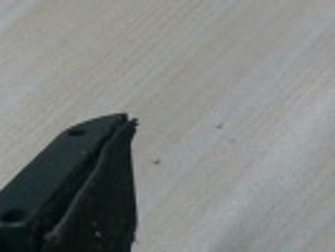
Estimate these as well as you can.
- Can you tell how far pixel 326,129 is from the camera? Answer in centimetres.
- 13.7 centimetres
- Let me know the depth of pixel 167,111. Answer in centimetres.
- 15.1 centimetres
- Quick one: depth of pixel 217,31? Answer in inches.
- 6.3 inches
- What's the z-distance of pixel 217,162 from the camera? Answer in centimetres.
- 14.0 centimetres
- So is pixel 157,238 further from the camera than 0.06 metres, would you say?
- Yes
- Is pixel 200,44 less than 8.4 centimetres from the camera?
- No
